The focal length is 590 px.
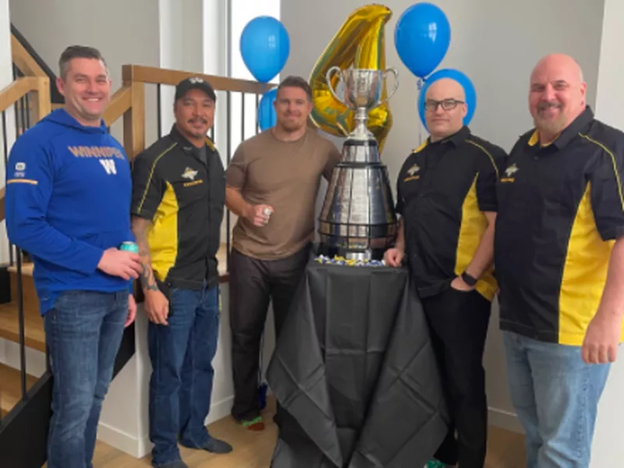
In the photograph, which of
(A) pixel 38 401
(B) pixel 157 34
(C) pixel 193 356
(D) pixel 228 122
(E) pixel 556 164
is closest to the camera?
(E) pixel 556 164

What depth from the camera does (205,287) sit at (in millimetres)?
2109

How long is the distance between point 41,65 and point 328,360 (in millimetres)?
3350

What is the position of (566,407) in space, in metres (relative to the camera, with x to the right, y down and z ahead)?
(0.67, 0.46, 1.54)

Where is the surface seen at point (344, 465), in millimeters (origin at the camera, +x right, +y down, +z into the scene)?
(111, 791, 2004)

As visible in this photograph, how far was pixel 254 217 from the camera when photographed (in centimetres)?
219

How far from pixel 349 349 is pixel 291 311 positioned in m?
0.23

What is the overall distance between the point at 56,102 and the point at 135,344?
261cm

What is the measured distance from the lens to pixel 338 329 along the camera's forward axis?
195cm

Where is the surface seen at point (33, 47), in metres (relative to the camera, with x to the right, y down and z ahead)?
(-2.13, -1.43, 4.49)

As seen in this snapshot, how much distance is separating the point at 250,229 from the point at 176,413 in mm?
746

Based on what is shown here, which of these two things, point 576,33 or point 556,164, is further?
point 576,33

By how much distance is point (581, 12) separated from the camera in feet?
7.23

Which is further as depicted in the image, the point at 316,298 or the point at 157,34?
the point at 157,34

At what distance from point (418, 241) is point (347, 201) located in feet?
0.91

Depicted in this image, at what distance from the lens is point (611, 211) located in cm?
141

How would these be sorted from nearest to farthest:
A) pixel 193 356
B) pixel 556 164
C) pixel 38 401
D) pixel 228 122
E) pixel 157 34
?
1. pixel 556 164
2. pixel 38 401
3. pixel 193 356
4. pixel 228 122
5. pixel 157 34

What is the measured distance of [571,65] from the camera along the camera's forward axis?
4.98ft

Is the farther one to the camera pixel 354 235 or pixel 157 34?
pixel 157 34

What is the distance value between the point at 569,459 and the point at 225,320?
1445 mm

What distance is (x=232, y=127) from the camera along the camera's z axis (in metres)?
3.93

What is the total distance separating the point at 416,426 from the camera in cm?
192

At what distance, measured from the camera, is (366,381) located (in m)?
1.97
